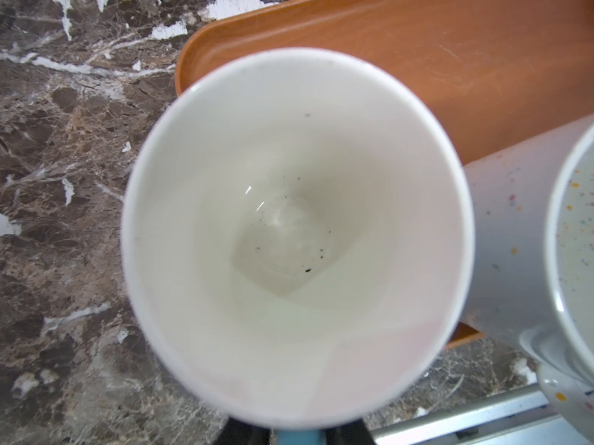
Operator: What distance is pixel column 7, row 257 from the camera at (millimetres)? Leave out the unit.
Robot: 157
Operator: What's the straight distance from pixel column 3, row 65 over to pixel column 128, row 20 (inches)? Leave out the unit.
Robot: 3.4
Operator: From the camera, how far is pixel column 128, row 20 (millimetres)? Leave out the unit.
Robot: 168
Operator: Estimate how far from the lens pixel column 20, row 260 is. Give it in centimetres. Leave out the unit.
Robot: 15.7
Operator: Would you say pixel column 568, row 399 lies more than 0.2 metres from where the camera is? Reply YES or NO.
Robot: NO
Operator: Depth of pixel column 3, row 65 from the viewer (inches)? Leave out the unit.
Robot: 6.4
